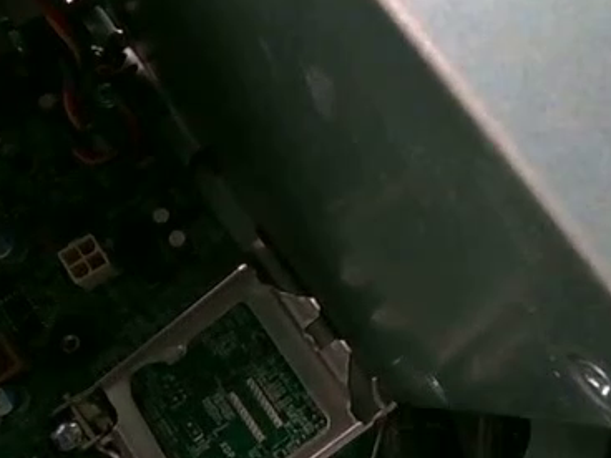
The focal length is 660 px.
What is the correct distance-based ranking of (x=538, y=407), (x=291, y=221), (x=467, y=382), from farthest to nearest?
1. (x=291, y=221)
2. (x=467, y=382)
3. (x=538, y=407)

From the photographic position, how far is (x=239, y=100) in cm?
11.7

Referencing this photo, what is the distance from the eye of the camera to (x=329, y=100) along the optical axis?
74 millimetres

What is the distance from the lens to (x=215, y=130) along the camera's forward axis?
16.2 cm

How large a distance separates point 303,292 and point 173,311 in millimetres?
33

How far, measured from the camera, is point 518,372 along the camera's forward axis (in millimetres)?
72

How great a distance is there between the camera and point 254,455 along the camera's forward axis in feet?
0.549

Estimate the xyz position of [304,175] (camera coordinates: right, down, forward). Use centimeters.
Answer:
(0.0, -0.9, 10.6)

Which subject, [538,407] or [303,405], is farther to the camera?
[303,405]

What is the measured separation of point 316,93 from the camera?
0.076 metres

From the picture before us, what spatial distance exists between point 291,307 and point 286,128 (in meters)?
0.085

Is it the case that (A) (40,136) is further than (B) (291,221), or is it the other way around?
(A) (40,136)

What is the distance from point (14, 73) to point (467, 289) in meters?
0.146

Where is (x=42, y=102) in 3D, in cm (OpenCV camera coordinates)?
(-6.8, -3.3, 17.7)

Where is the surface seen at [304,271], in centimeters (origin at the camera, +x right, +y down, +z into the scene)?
(0.0, 1.0, 16.7)

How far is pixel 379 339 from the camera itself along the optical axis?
13.6 centimetres

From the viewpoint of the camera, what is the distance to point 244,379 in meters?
0.171

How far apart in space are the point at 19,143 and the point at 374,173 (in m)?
0.137

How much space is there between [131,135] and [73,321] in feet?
0.168

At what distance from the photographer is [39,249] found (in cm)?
17.6

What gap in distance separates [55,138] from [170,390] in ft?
0.241

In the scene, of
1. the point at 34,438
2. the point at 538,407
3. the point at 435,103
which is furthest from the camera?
the point at 34,438

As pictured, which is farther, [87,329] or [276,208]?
[87,329]
